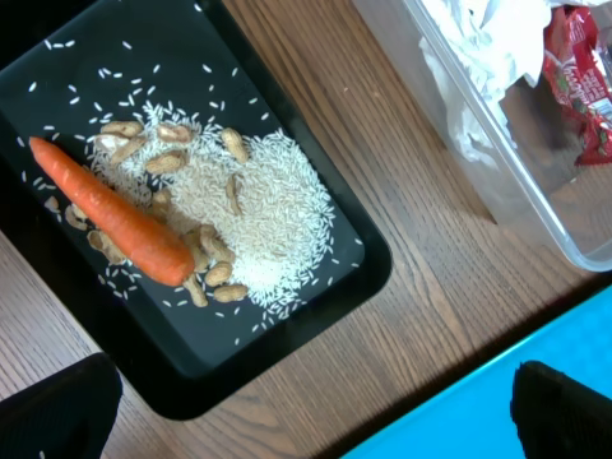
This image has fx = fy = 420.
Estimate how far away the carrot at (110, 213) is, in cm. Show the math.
Physical size ≈ 13.1 cm
Edges: (31, 149), (186, 276)
Size in pixels = √((186 - 31)² + (276 - 149)²) = 200 px
Distance from the camera = focal length × physical size / size in pixels = 420 × 13.1 / 200 = 27.5 cm
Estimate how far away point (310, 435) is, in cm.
32.4
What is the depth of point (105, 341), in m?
0.269
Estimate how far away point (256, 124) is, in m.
0.286
